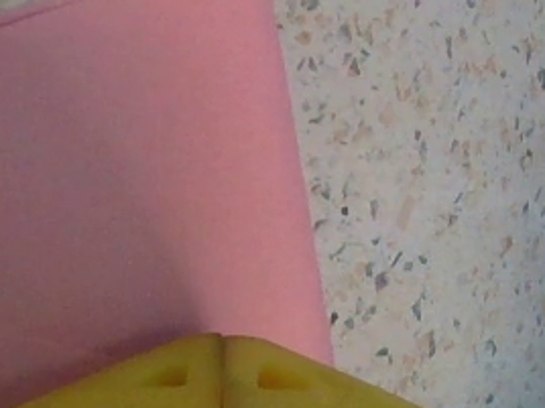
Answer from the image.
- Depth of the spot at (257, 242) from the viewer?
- Around 10.0 centimetres
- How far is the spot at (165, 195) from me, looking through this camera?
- Around 8.8 centimetres
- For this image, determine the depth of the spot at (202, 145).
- Around 9.1 centimetres
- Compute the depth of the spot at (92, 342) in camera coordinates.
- Around 8.5 centimetres
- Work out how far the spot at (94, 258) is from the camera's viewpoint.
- Around 8.2 centimetres
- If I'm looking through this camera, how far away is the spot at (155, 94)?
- Around 8.4 centimetres
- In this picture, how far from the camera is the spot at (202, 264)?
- Around 9.4 centimetres
